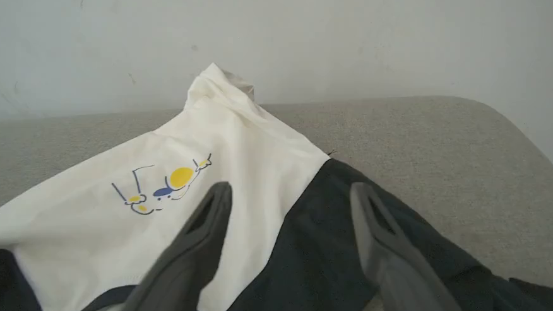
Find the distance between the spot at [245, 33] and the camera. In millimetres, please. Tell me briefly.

490 millimetres from the camera.

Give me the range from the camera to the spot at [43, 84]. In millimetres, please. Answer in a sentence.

The camera is 573 millimetres from the spot at [43, 84].

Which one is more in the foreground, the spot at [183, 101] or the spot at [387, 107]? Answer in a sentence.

I'd say the spot at [387, 107].

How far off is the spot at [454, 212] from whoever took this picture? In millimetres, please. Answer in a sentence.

Its depth is about 262 millimetres.

